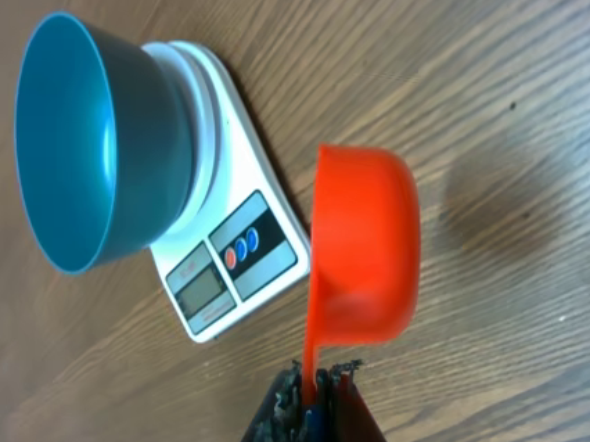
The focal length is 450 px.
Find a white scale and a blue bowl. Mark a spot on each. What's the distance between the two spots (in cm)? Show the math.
White scale: at (233, 251), depth ≈ 31.7 cm
Blue bowl: at (87, 147), depth ≈ 36.7 cm
Offset across the image ≈ 15.4 cm
Depth offset = 36.7 - 31.7 = 5.0 cm
Distance = √(offset across the image² + depth offset²) = √(15.4² + 5.0²) = 16.2 cm
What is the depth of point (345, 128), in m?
0.27
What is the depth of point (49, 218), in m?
0.34
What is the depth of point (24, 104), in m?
0.33
